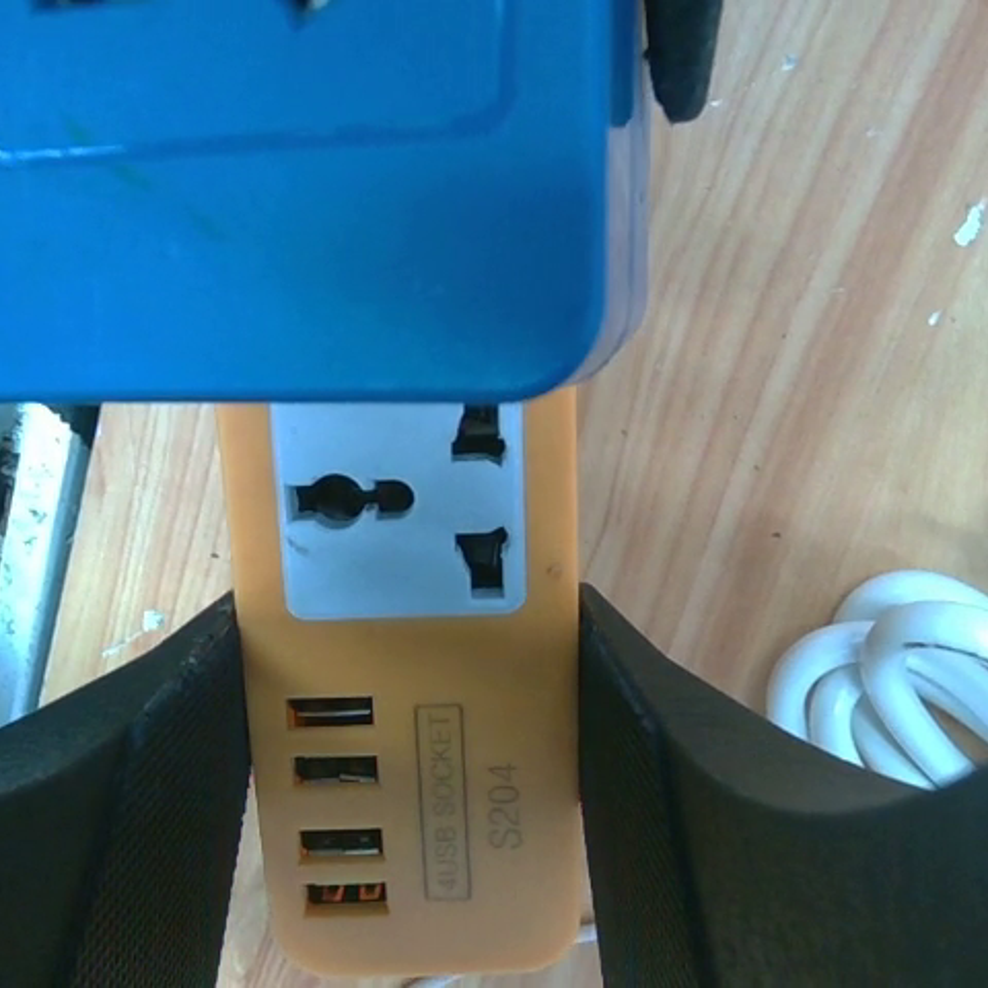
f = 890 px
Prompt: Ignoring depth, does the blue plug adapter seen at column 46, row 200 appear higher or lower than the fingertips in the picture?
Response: Higher.

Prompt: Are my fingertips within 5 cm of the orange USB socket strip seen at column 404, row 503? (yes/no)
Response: Yes.

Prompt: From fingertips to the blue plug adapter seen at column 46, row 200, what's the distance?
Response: Roughly 10.7 cm.

